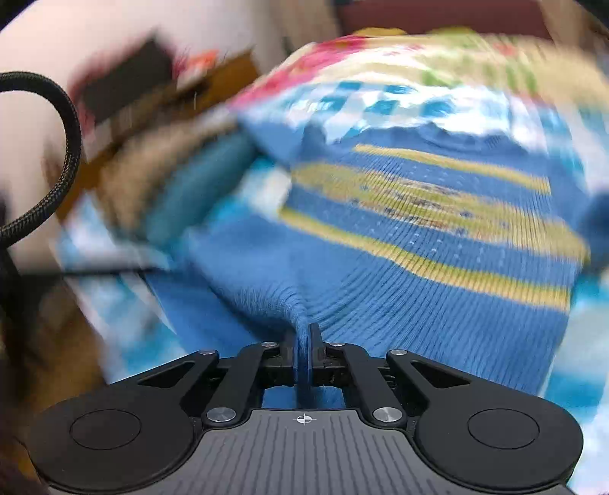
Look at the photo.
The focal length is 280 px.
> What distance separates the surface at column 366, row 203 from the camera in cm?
Its depth is about 30.5 cm.
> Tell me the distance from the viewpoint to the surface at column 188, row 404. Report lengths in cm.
About 6.3 cm.
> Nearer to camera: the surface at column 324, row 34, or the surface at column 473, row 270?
It looks like the surface at column 473, row 270 is nearer.
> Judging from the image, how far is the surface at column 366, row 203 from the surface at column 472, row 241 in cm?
I get 12.4 cm.
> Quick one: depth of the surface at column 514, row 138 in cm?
It's 29.6 cm away.
